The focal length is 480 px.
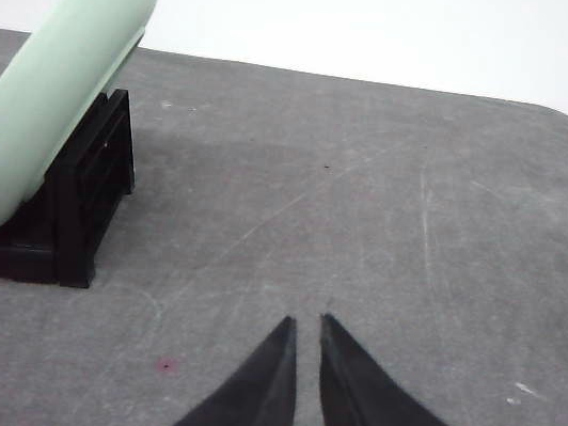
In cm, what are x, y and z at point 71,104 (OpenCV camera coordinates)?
(-9.3, -4.8, 21.8)

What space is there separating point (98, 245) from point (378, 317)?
0.601 feet

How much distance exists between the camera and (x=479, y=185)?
464 mm

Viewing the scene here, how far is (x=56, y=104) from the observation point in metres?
0.211

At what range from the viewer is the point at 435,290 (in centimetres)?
32.3

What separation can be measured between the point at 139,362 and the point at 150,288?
0.055 metres

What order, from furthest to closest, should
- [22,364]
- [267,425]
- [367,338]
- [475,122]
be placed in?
[475,122], [367,338], [22,364], [267,425]

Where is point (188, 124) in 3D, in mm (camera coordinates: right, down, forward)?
(-96, -90, 495)

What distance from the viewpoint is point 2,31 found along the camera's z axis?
0.656m

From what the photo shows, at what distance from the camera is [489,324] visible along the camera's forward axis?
0.988 feet

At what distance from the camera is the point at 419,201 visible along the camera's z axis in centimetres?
42.4

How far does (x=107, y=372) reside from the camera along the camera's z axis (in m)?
0.242

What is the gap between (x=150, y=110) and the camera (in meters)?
0.511

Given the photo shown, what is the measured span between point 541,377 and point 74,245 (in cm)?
27.3

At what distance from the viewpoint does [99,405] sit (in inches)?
8.92

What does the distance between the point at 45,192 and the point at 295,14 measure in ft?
1.560

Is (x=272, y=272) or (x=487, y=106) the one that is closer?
(x=272, y=272)

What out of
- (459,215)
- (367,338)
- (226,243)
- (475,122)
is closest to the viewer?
(367,338)

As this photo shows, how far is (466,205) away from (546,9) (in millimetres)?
381

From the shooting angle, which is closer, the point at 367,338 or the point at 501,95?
the point at 367,338

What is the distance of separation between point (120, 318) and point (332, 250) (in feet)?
0.491

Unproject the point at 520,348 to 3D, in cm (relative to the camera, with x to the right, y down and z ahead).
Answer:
(14.3, 8.2, 28.7)

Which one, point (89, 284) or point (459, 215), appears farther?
point (459, 215)
